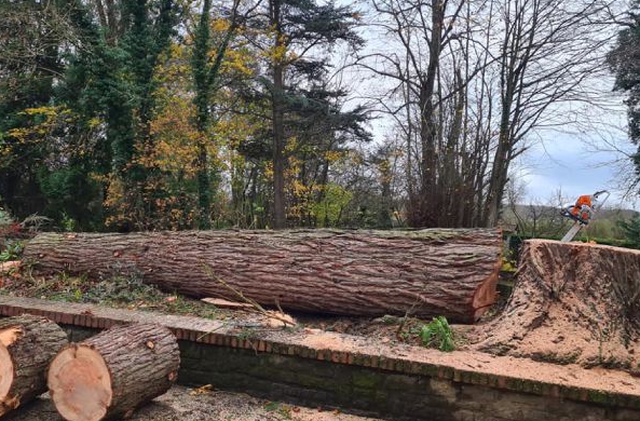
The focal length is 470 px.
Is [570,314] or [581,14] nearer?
[570,314]

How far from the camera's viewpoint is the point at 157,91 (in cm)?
1127

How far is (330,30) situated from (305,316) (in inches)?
398

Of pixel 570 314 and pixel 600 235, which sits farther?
pixel 600 235

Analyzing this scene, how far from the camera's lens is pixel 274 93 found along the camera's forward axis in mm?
12672

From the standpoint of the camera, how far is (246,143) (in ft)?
44.9

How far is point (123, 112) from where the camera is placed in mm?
10235

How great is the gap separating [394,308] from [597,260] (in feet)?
5.18

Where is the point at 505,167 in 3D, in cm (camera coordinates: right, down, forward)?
(377, -87, 973)

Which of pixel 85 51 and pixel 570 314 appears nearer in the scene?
pixel 570 314

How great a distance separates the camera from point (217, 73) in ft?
39.8

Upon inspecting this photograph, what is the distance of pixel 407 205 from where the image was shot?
305 inches

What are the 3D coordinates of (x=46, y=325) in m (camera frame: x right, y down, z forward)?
(-1.84, 0.78, 3.17)

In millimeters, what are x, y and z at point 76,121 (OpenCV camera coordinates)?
(-5888, -2149, 11363)

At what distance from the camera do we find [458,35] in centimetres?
1019

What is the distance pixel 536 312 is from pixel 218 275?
9.48 ft

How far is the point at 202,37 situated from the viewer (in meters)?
11.1

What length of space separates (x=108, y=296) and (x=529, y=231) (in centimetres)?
850

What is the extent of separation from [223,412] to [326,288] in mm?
1533

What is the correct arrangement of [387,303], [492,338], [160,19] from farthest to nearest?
[160,19] → [387,303] → [492,338]

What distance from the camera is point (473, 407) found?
2.87 meters

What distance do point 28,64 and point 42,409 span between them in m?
9.76

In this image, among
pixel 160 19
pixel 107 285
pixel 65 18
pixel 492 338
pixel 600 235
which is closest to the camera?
pixel 492 338
